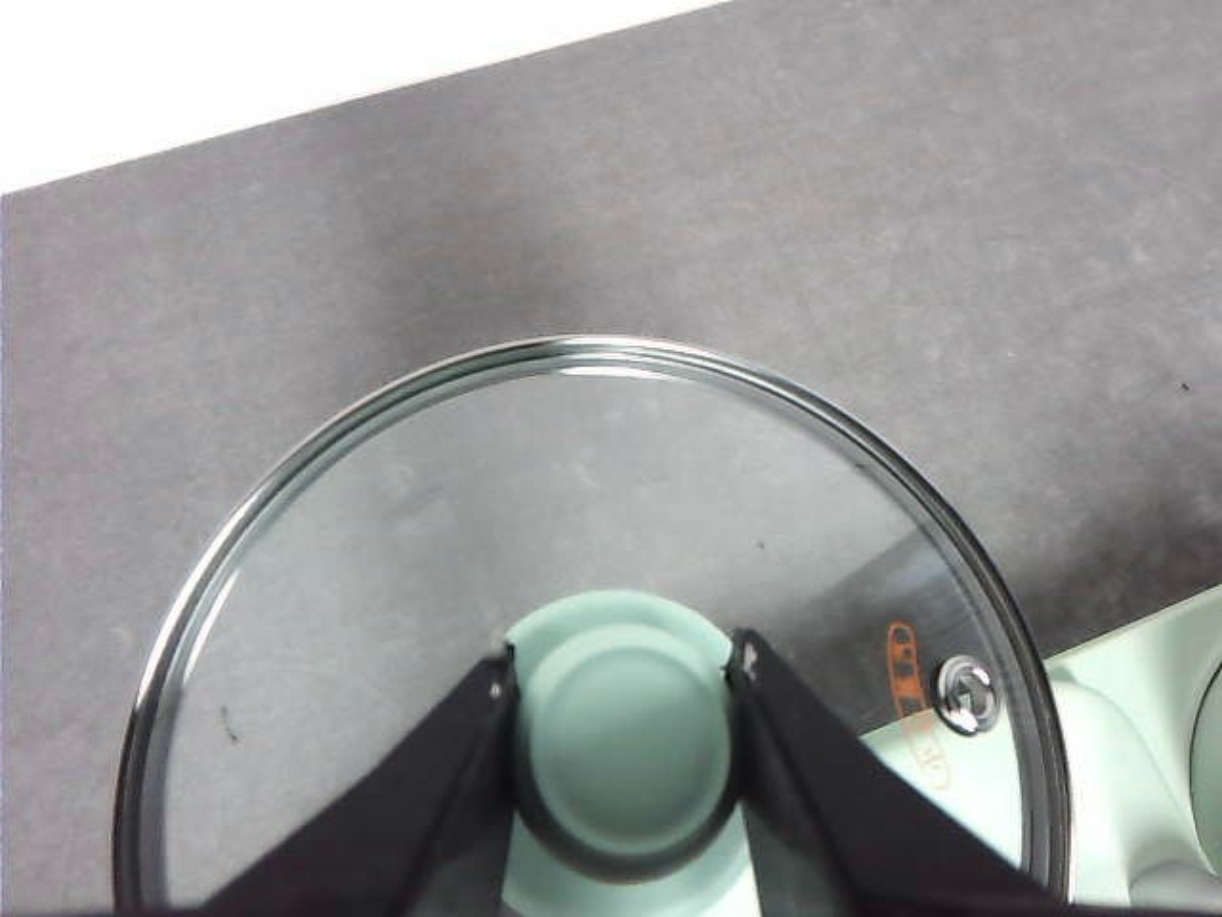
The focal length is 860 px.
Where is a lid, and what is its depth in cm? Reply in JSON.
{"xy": [434, 564], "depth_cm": 36.0}
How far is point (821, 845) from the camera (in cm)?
7.9
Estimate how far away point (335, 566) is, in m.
0.364
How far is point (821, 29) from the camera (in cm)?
48.4
